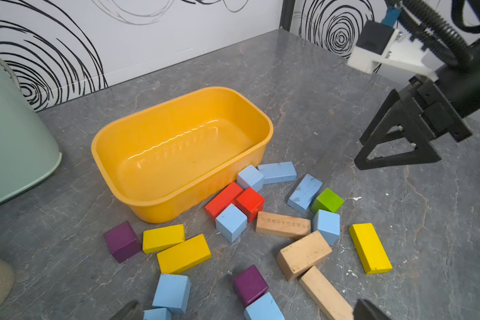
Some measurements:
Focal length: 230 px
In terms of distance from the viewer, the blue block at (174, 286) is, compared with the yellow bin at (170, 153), closer.
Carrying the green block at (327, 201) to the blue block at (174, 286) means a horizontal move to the left in the frame.
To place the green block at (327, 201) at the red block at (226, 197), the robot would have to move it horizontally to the left in the image.
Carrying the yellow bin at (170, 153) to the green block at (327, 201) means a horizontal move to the right in the frame.
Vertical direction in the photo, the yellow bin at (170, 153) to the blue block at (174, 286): down.
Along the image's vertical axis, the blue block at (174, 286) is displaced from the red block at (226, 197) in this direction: down.
